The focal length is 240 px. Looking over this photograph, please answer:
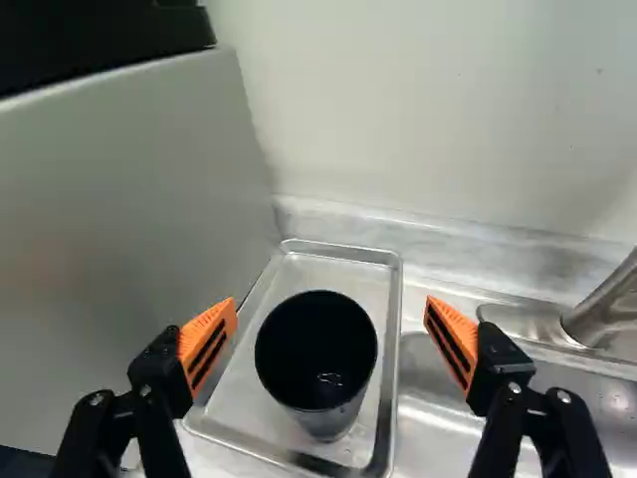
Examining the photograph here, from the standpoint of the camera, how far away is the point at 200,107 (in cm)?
22.8

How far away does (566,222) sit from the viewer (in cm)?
34.3

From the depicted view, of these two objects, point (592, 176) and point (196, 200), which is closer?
point (196, 200)

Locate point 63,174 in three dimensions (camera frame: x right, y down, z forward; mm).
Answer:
(-163, -46, 141)

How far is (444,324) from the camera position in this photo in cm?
14.4

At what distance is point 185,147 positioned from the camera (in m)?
0.222

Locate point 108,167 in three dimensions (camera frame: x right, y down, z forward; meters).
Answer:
(-0.156, -0.058, 0.165)

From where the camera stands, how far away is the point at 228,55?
249mm

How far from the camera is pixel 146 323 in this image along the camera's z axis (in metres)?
0.218

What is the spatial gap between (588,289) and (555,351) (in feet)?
0.429

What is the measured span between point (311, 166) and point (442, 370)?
1.198 feet

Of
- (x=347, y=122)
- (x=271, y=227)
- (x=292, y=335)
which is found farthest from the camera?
(x=271, y=227)

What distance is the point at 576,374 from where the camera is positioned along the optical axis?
315mm

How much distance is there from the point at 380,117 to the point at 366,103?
2.6 cm

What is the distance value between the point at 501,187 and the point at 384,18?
0.862ft

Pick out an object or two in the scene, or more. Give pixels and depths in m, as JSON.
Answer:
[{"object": "tray", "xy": [360, 278], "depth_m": 0.427}]

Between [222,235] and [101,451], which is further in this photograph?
[222,235]

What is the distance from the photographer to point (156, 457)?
8.0 centimetres
